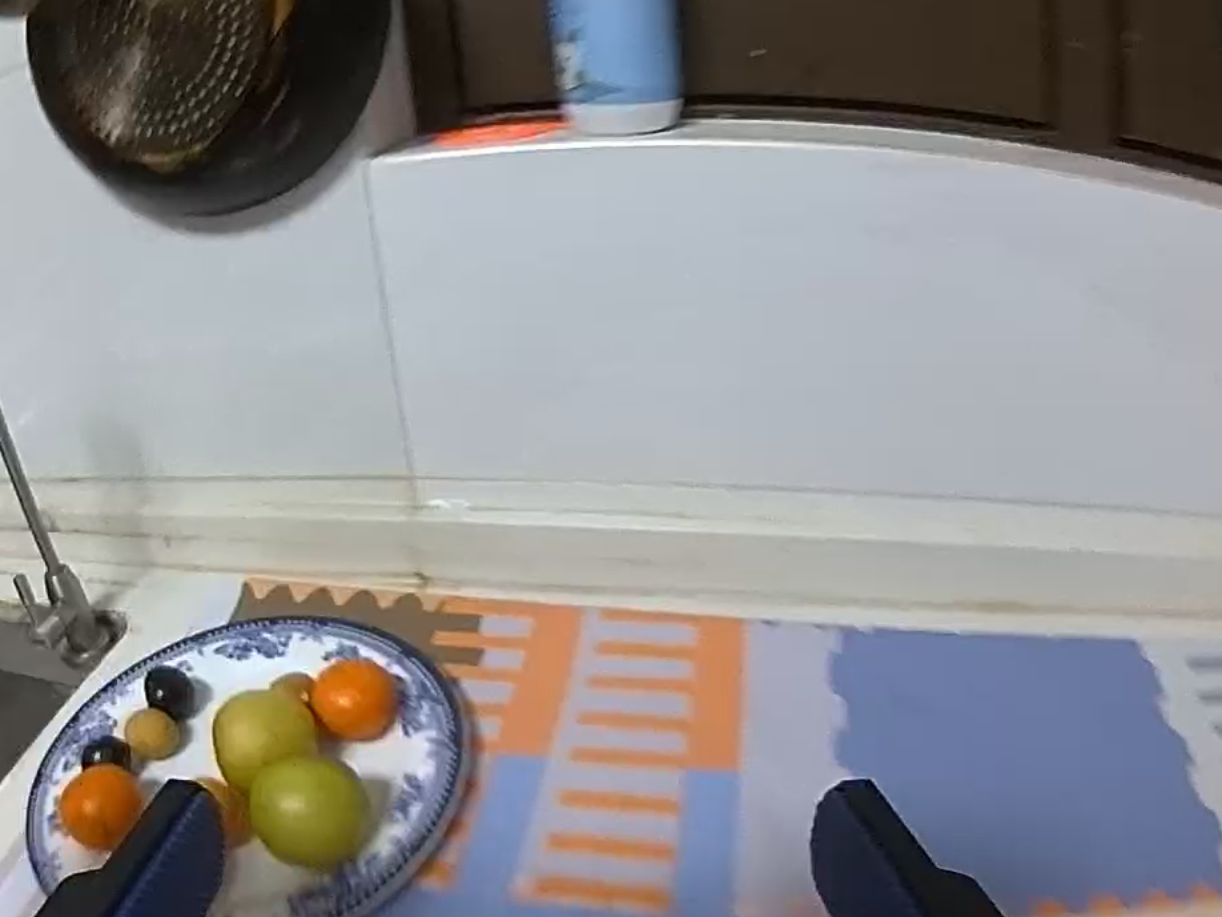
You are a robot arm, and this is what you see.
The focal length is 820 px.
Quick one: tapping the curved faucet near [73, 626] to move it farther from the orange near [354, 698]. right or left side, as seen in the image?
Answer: right
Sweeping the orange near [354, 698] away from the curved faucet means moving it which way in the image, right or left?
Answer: right
